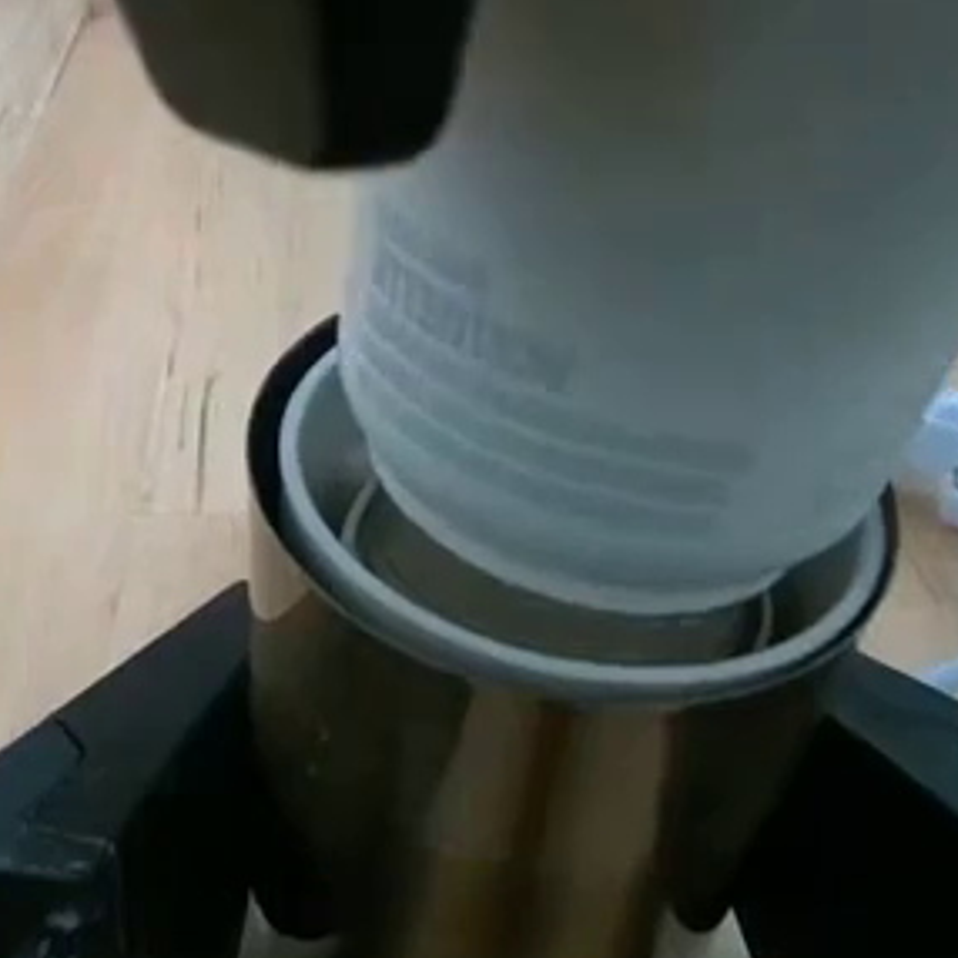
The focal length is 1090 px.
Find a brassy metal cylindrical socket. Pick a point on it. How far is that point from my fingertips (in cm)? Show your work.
Where the fingertips would meet: at (494, 631), depth ≈ 11.0 cm
Brassy metal cylindrical socket: at (530, 751), depth ≈ 6.7 cm
Forward = object depth − fingertip depth = 6.7 − 11.0 = -4.3 cm
Right of the fingertips ≈ -0.2 cm
Down from the fingertips ≈ 0.0 cm
Straight-line distance = √(forward² + right² + down²) = √((-4.3)² + (-0.2)² + 0.0²) = 4.3 cm
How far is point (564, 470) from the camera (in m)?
0.062
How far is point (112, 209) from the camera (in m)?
0.257
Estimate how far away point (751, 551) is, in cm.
6.6
